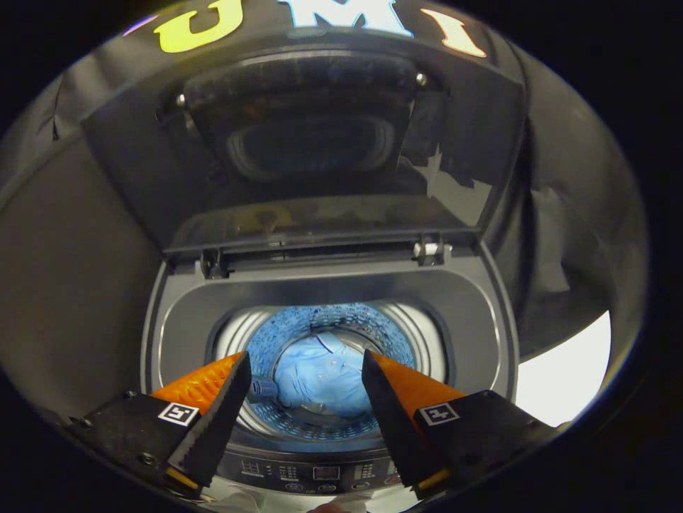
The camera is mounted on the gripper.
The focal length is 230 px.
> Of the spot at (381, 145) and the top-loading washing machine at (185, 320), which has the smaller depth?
The spot at (381, 145)
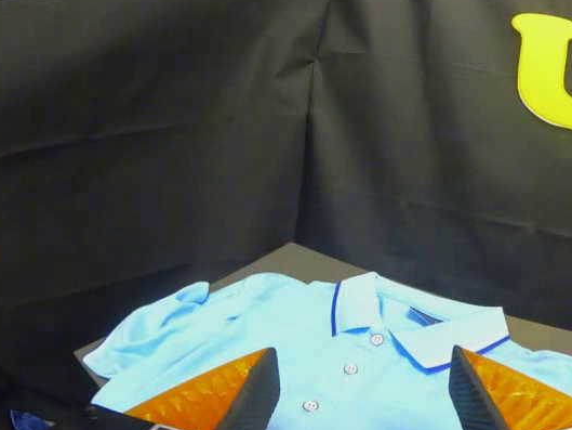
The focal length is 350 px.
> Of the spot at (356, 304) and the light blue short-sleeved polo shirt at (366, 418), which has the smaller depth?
The light blue short-sleeved polo shirt at (366, 418)
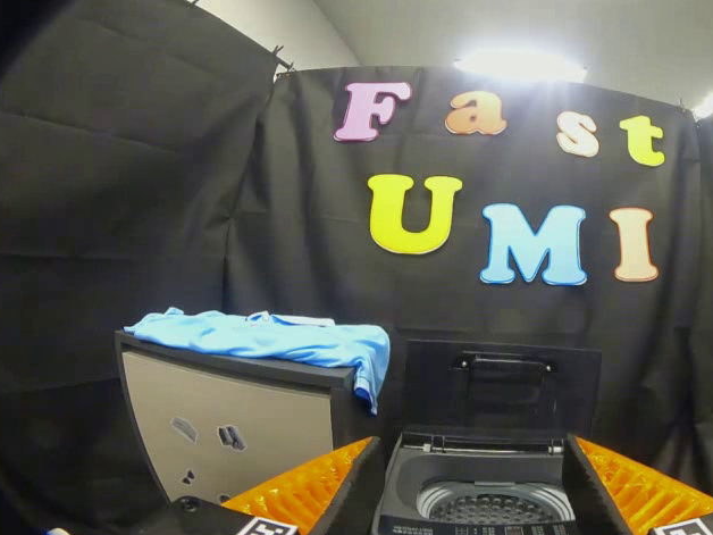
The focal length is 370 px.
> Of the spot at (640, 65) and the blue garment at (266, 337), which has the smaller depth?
The blue garment at (266, 337)
